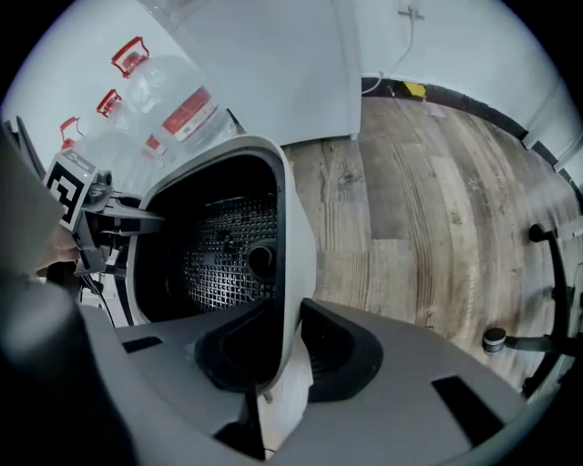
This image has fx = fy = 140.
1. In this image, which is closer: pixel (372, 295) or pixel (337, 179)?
pixel (372, 295)
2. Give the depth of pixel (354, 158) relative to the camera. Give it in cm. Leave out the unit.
30.7
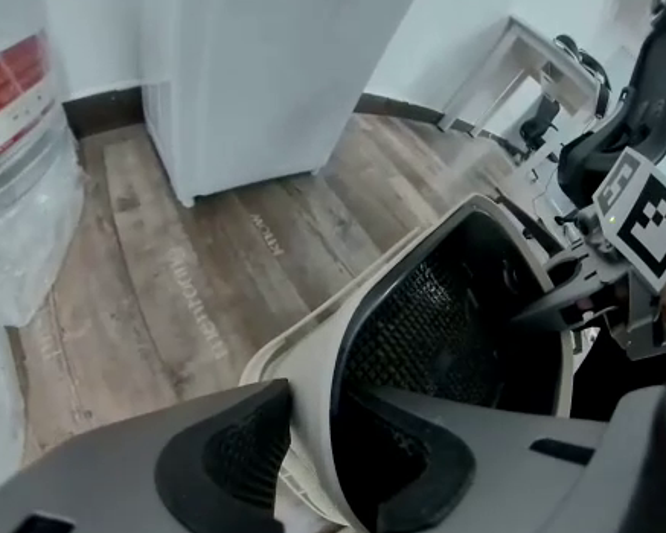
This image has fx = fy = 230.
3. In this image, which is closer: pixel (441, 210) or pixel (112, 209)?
pixel (112, 209)
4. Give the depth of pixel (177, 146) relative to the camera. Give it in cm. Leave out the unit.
20.3
